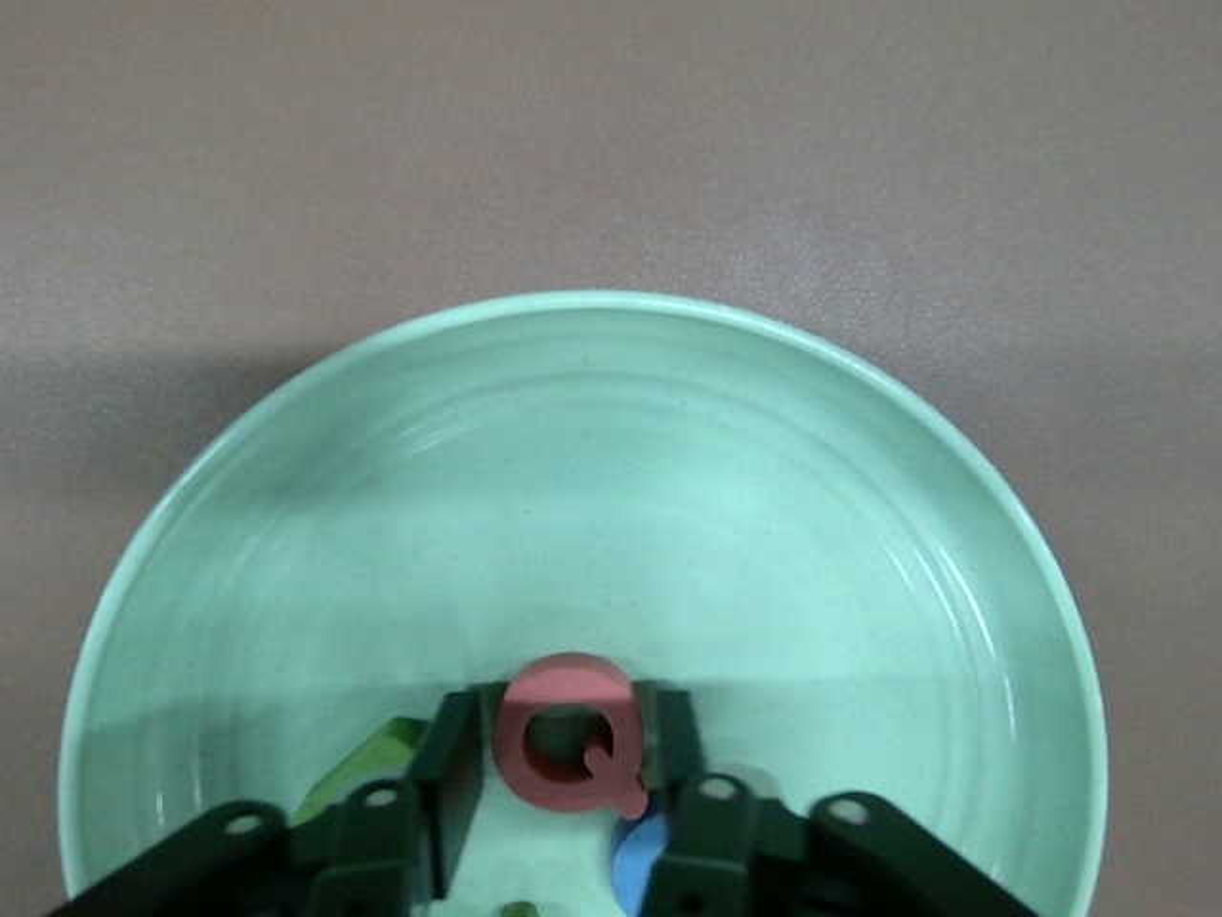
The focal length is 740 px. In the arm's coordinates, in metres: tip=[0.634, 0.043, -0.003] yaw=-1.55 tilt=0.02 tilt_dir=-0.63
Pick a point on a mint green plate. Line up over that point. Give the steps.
Mint green plate: at (663, 486)
Going straight down, the gripper lands at: (567, 730)
Error right in the picture ~ 0.021 m
Error up in the picture ~ 0.055 m
Picture right, in the arm's axes = (cos(yaw), sin(yaw)) = (cos(-1.55), sin(-1.55)) = (0.021, -1.000)
Picture up, in the arm's axes = (-sin(yaw), cos(yaw)) = (1.000, 0.021)
Move = error right * picture right + error up * picture up = 0.021 * (0.021, -1.000) + 0.055 * (1.000, 0.021) = (0.055, -0.020) m
Target = tip + move = (0.634, 0.043) + (0.055, -0.020) = (0.689, 0.023) m
Distance to move = sqrt(0.055**2 + (-0.020)**2) = 0.059 m
Lined up to begin with (within 0.02 m)? 0.059 >= 0.02, so no
